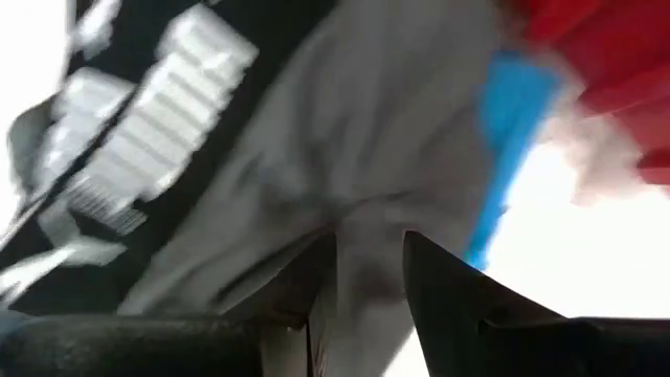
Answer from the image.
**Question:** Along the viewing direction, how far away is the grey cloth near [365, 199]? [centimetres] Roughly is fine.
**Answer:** Roughly 15 centimetres from the viewpoint.

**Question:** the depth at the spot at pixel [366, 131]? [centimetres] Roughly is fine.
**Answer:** Maybe 14 centimetres.

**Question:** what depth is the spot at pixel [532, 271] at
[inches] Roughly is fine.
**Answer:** The depth is 7 inches.

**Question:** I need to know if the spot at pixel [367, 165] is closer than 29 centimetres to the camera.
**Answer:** Yes

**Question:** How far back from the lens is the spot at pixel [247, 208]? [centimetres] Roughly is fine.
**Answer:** The camera is 14 centimetres from the spot at pixel [247, 208].

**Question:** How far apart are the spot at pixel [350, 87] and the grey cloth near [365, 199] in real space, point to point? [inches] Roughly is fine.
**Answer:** Around 2 inches, point to point.

